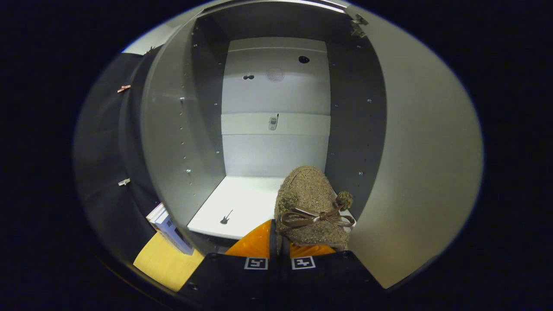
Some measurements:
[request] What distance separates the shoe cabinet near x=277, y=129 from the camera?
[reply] Approximately 42.3cm.
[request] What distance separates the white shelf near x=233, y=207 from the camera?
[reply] Approximately 28.9cm.
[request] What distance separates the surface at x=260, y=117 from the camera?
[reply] Approximately 40.9cm.
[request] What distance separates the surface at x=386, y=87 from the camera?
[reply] Approximately 13.9cm.
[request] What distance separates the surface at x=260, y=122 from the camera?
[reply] Approximately 41.4cm.
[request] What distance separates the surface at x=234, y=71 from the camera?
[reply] Approximately 35.7cm.
